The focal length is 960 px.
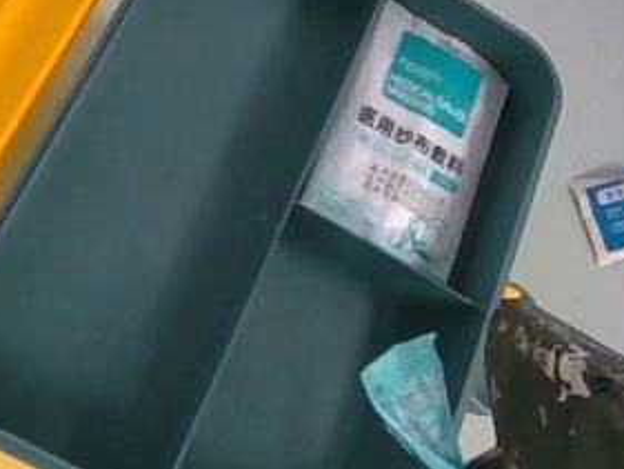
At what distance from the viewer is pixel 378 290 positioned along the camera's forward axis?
334 millimetres

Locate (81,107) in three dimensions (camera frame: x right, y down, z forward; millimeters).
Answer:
(-72, -39, 291)

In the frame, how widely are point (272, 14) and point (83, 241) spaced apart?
4.53 inches

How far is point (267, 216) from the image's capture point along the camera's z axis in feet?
1.046

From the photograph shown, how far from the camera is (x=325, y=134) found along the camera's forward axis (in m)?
0.318

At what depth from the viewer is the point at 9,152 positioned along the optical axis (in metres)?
0.281

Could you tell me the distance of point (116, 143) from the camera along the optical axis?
1.003 ft

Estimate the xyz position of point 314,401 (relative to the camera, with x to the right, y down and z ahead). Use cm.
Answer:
(0.0, 5.4, 31.4)

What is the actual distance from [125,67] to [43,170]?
4.9 cm

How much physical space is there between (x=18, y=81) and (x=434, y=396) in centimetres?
15.7

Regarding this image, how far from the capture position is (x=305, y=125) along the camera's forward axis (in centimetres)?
33.6

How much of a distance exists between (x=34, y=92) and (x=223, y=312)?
0.294 ft

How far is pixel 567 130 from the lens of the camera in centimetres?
53.3

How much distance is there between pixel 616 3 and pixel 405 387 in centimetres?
40.1

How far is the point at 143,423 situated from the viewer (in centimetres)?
28.8

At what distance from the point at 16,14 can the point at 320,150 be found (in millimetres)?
114

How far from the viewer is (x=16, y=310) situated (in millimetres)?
278

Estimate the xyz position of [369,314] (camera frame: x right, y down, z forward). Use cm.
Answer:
(1.9, 2.7, 33.1)
